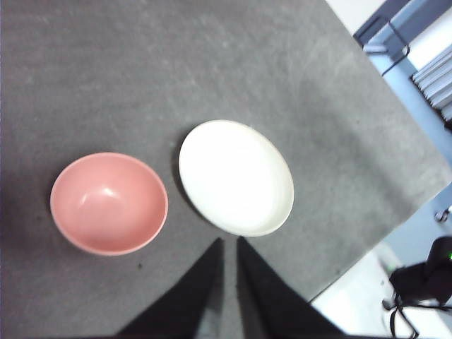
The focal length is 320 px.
The Euclidean distance from the gripper fingertips to the bowl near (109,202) is 31.7 centimeters.
Distance from the fingertips to the plate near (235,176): 39.7 centimeters.
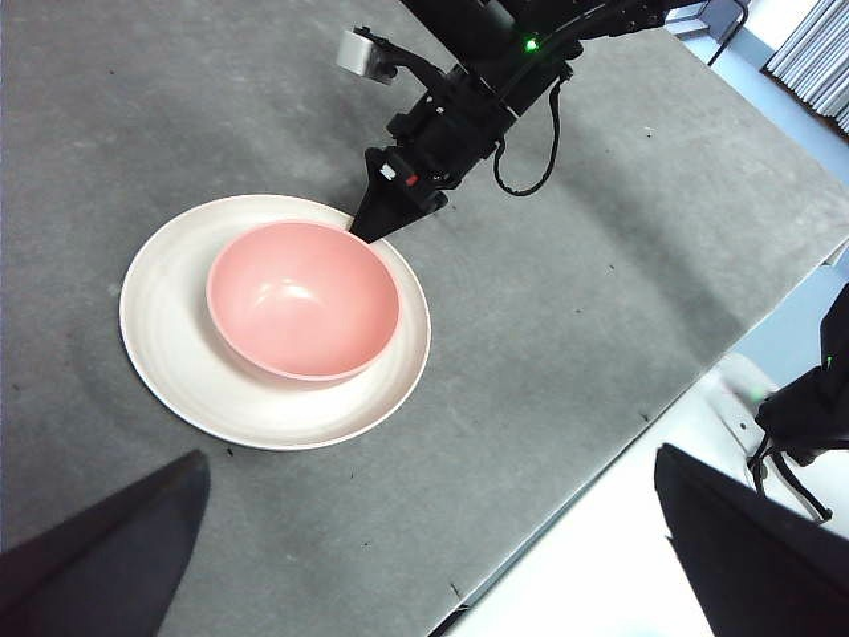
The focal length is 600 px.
The Euclidean distance from the gripper fingertips to the red bowl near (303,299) is 33.1 centimeters.
Distance from the fingertips to the white plate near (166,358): 30.4 centimeters.
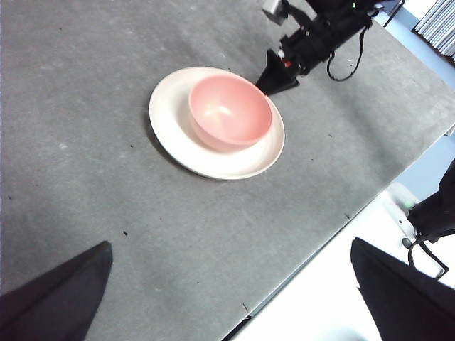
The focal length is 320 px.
The Euclidean distance from the gripper fingertips to the plate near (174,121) is 36.8 centimeters.
Distance from the fingertips to the bowl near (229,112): 39.6 centimeters.
